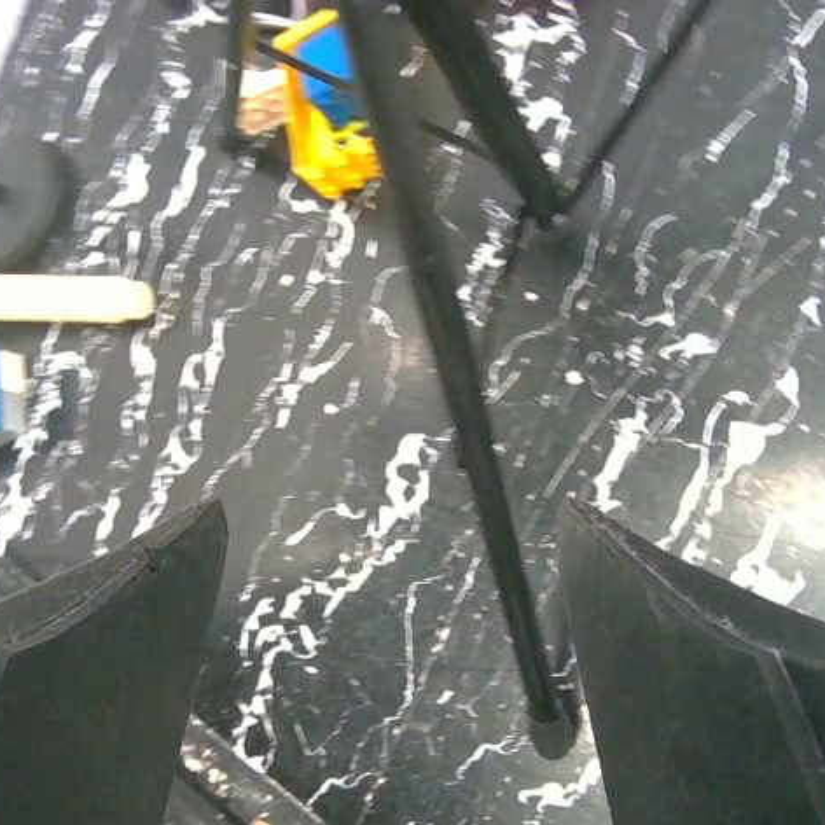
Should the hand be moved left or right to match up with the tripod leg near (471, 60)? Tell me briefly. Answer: Relative to my fingers, the tripod leg near (471, 60) is on my right.
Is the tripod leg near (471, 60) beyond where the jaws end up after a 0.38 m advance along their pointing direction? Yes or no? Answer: no
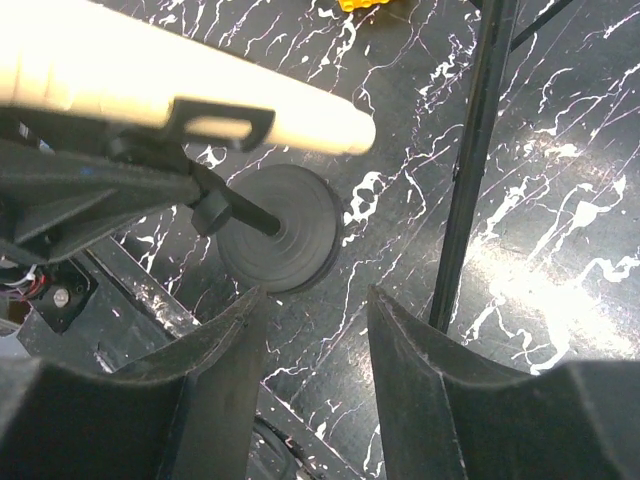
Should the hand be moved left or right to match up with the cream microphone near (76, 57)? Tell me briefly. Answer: Relative to my fingers, the cream microphone near (76, 57) is on my left.
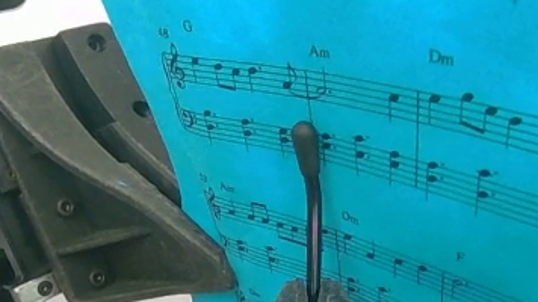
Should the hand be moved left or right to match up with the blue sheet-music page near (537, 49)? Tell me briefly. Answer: Relative to my fingers, the blue sheet-music page near (537, 49) is on my right.
